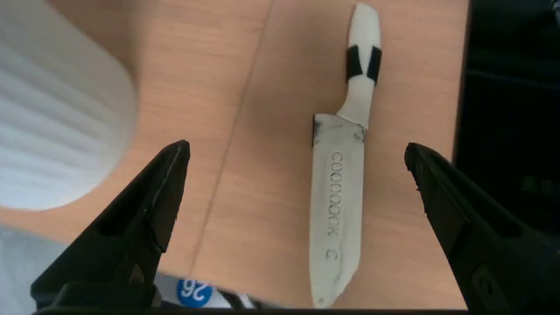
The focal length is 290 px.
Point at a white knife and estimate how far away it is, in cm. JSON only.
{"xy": [341, 128], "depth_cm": 25.0}
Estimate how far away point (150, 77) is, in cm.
28.7
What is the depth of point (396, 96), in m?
0.261
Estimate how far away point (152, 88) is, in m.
0.284
